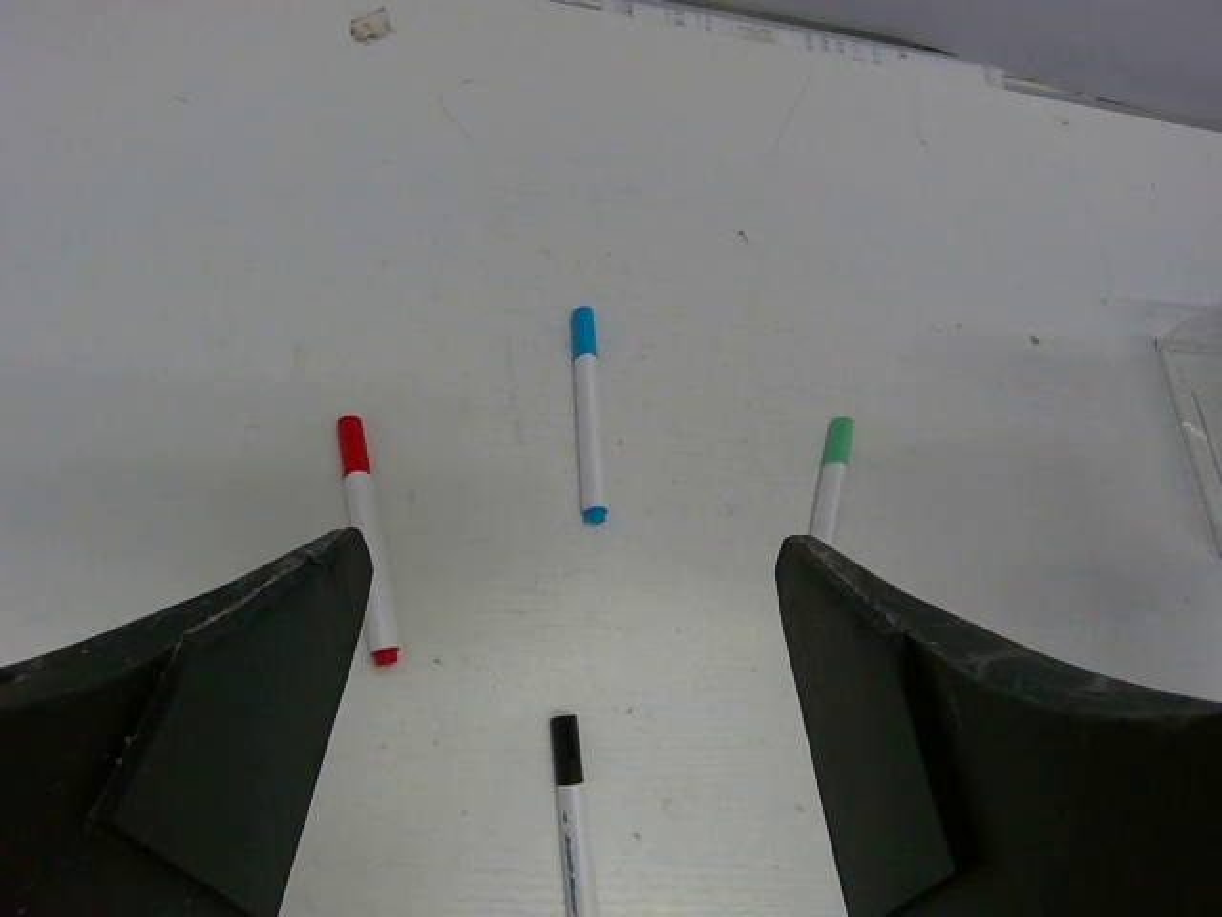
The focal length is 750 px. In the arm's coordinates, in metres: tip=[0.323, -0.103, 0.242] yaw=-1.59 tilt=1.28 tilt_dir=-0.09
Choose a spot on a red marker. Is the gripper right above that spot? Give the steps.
Red marker: at (354, 453)
Where the gripper would land: (478, 678)
Gap right in the image ≈ -0.068 m
Gap up in the image ≈ 0.103 m
Image right, in the arm's axes = (cos(yaw), sin(yaw)) = (cos(-1.59), sin(-1.59)) = (-0.019, -1.000)
Image up, in the arm's axes = (-sin(yaw), cos(yaw)) = (1.000, -0.019)
Move = gap right · image right + gap up · image up = -0.068 · (-0.019, -1.000) + 0.103 · (1.000, -0.019) = (0.104, 0.066) m
Target = tip + move = (0.323, -0.103) + (0.104, 0.066) = (0.427, -0.037) m
Length of the move = √(0.104² + 0.066²) = 0.123 m
Lined up (within 0.02 m)? 0.123 ≥ 0.02, so no
